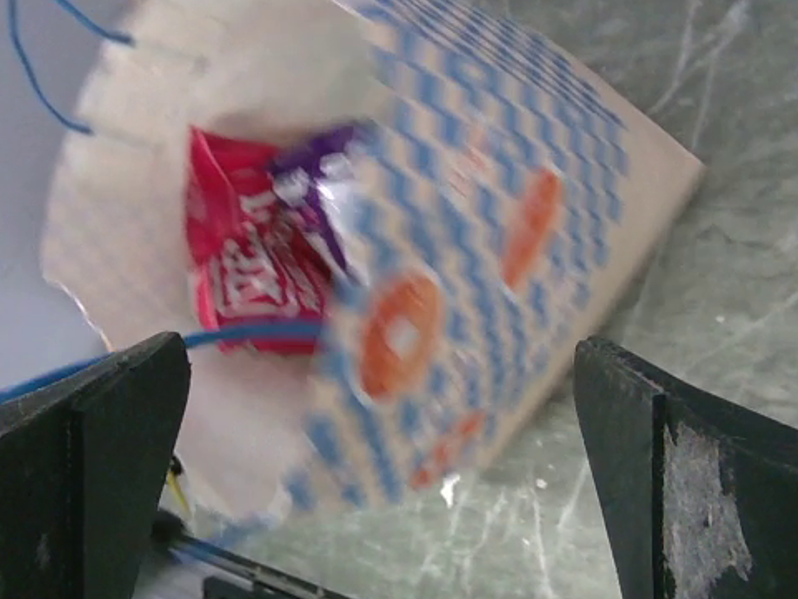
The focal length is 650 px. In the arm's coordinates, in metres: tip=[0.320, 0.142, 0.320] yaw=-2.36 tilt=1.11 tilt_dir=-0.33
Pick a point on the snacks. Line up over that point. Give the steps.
Snacks: pixel (249, 269)
Spot straight below the gripper: (754, 318)
Gap right in the picture ~ -0.206 m
Gap up in the picture ~ 0.027 m
Picture right, in the arm's axes = (cos(yaw), sin(yaw)) = (cos(-2.36), sin(-2.36)) = (-0.710, -0.704)
Picture up, in the arm's axes = (-sin(yaw), cos(yaw)) = (0.704, -0.710)
Move = gap right * picture right + gap up * picture up = -0.206 * (-0.710, -0.704) + 0.027 * (0.704, -0.710) = (0.165, 0.126) m
New position = tip + move = (0.320, 0.142) + (0.165, 0.126) = (0.485, 0.268) m
Distance to move = sqrt(0.165**2 + 0.126**2) = 0.208 m
Lined up already (within 0.02 m)? 0.208 >= 0.02, so no
